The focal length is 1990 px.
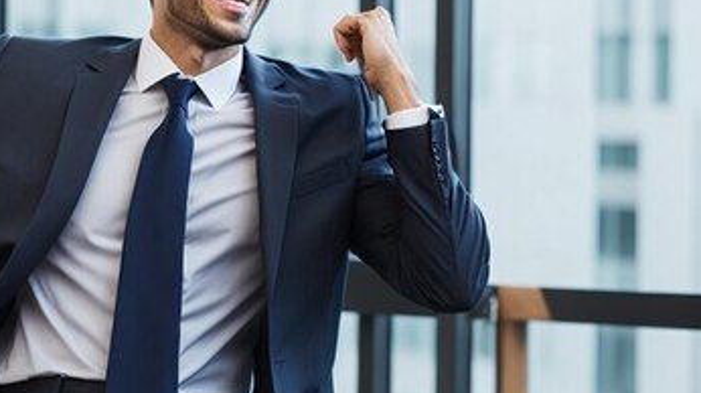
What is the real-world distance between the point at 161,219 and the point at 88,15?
1.77m

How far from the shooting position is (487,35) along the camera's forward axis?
381 cm

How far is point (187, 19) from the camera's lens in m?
2.92

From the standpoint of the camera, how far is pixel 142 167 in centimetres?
279

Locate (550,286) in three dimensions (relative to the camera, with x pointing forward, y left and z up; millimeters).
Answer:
(3408, -340, -154)

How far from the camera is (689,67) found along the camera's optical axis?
3908mm

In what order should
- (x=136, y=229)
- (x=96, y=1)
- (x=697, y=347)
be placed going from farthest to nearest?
(x=96, y=1)
(x=697, y=347)
(x=136, y=229)

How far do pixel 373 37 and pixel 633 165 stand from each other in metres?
1.18

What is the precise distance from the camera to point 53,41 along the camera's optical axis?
9.86 feet

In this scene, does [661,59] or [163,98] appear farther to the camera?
[661,59]

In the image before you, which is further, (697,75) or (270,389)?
(697,75)

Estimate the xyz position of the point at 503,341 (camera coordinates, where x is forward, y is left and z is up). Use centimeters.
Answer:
(349, -27, -25)

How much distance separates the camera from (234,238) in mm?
2841

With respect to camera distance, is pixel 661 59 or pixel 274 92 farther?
pixel 661 59

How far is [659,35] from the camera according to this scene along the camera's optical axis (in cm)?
394

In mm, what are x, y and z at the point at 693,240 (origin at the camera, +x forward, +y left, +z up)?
(3847, -660, -84)

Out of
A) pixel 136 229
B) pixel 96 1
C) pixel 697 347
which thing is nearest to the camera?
pixel 136 229

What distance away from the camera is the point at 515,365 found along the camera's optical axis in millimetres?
3496

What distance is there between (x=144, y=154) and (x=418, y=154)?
0.38 meters

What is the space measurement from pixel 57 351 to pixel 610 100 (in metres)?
1.57

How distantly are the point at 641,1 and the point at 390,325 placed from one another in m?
0.86

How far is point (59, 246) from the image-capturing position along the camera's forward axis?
2.83 metres

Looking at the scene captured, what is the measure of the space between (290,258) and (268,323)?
0.11 metres
